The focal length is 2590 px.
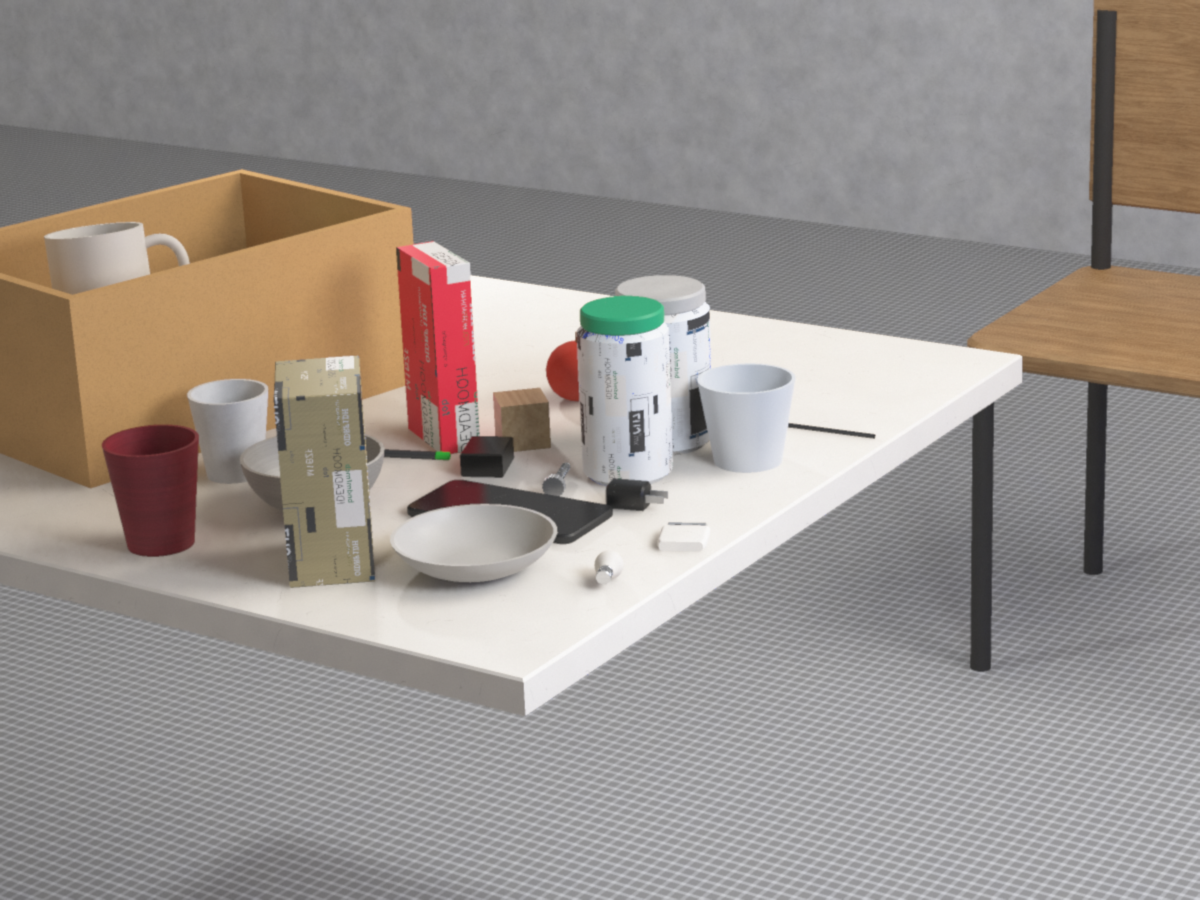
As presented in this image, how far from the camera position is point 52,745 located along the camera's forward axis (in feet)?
11.029

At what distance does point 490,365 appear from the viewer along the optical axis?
99.10 inches

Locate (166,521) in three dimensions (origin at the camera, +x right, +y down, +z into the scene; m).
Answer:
(-0.346, 0.057, 2.065)

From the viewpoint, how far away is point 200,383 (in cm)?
229.3

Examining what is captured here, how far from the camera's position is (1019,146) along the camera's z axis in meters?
5.369

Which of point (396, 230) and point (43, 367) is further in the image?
point (396, 230)

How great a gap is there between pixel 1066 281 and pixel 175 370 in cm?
164.4

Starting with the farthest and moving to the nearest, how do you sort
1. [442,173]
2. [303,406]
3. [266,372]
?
[442,173] > [266,372] > [303,406]

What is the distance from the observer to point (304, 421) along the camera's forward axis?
1.960m

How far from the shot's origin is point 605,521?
211.1cm

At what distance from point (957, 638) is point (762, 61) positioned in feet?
7.746

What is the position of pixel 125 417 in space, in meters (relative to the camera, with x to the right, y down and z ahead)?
(-0.412, -0.028, 2.243)

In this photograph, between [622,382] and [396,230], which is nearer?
[622,382]

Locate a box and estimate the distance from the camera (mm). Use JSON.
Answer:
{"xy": [323, 471], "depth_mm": 1974}

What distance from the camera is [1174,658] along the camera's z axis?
347.5 centimetres

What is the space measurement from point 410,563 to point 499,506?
4.66 inches

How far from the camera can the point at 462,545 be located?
206.0cm

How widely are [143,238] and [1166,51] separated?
1.657 metres
